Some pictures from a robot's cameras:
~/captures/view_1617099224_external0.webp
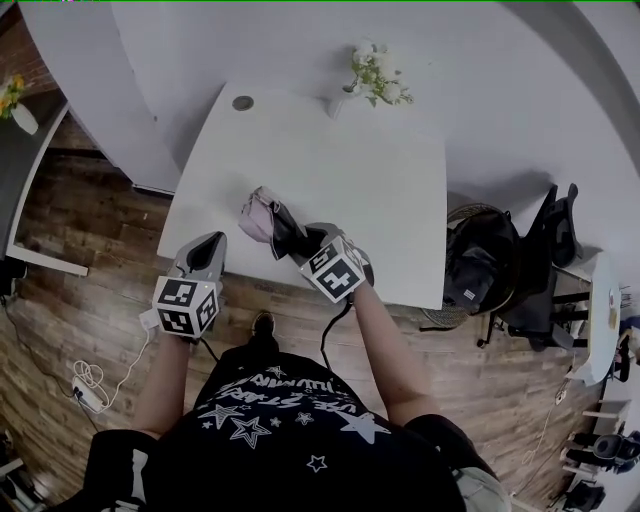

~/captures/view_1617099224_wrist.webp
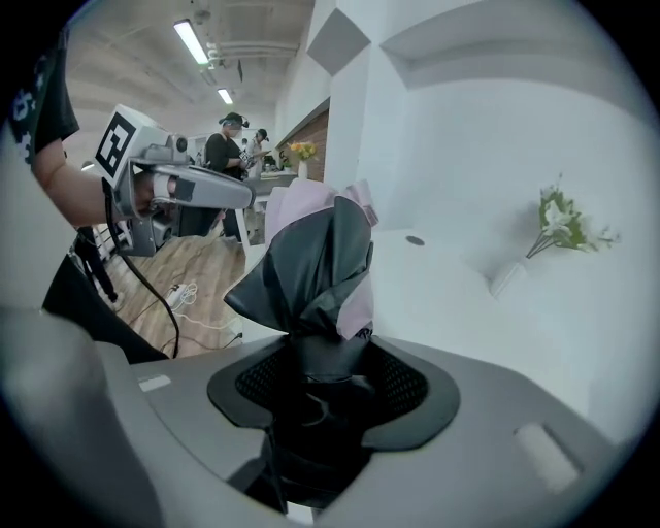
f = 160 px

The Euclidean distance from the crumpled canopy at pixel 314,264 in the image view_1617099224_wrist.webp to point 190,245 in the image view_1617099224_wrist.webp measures 98.5 inches.
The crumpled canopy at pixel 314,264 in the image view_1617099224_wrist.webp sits 3.8 inches from the camera.
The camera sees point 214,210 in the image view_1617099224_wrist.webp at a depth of 6.0 inches.
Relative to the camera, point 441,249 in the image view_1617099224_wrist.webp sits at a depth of 17.9 inches.
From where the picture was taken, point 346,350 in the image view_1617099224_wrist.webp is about 3.5 inches away.
